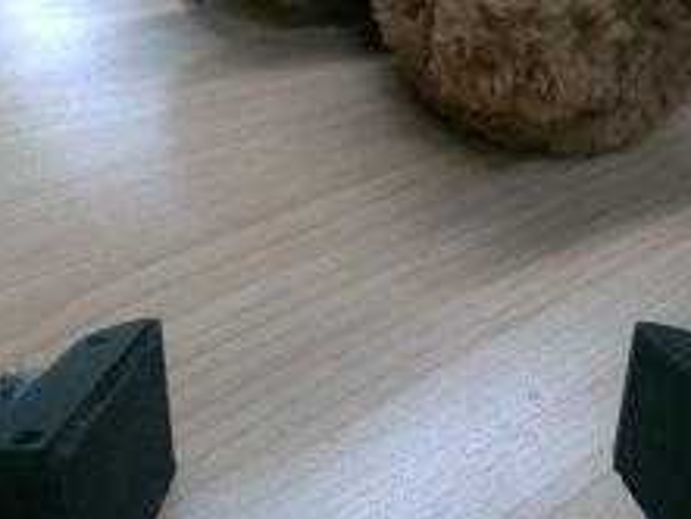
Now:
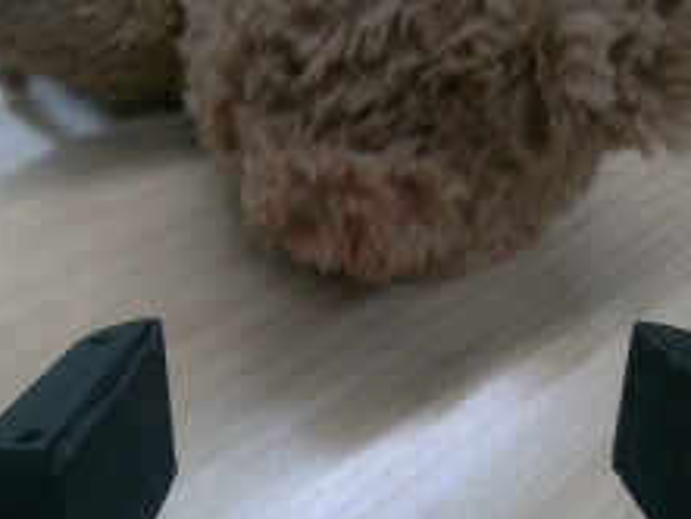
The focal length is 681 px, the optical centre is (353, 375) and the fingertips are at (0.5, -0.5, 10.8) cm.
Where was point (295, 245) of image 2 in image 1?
[474, 77]
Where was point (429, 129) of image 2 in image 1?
out of view
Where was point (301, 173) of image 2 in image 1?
[490, 10]
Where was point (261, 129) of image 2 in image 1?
out of view
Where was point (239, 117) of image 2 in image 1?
out of view
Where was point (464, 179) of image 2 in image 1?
[626, 23]
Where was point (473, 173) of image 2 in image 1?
[632, 22]
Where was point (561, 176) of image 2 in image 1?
out of view
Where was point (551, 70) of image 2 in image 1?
out of view
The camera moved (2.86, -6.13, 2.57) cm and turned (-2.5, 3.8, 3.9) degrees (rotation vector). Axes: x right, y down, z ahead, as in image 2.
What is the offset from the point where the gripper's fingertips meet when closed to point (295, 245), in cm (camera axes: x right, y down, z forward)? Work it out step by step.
Match in image 1: (474, 77)
Lens distortion: small
Corrected for the turn = (474, 77) rotated by (2.5, -3.8, -3.9) degrees = (408, 38)
Shift in y = 38 - 245 = -207 px
Pixels from centre = 38 - 375 = -337 px
Depth = (focal length × move down - pixels from centre × move ahead) / shift = (681 × (-6.13) - (-337) × 2.57) / (-207) = (-4174.53 - (-866.09)) / (-207) = -3308.44 / (-207) = 16.0 cm
Right of the camera = (x - centre x) × depth / focal length = (295 - 353) × 16.0 / 681 = -1.4 cm
Down from the camera = (y - centre y) × depth / focal length = (245 - 375) × 16.0 / 681 = -3.1 cm
Offset = (right, down, depth) - fingertips = (-1.4, -3.1, 16.0) - (0.5, -0.5, 10.8) = (-1.9, -2.6, 5.2) cm
Between the fingers? no
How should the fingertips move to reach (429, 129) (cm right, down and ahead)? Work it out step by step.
Match in image 1: out of view, so can't triangulate
Estimated depth ≈ 15.4 cm
Right of the camera = (x - centre x) × depth / focal length = (429 - 353) × 15.4 / 681 = 1.7 cm
Down from the camera = (y - centre y) × depth / focal length = (129 - 375) × 15.4 / 681 = -5.6 cm
Offset = (right, down, depth) - fingertips = (1.7, -5.6, 15.4) - (0.5, -0.5, 10.8) = (1.2, -5.1, 4.6) cm
Between the fingers? no
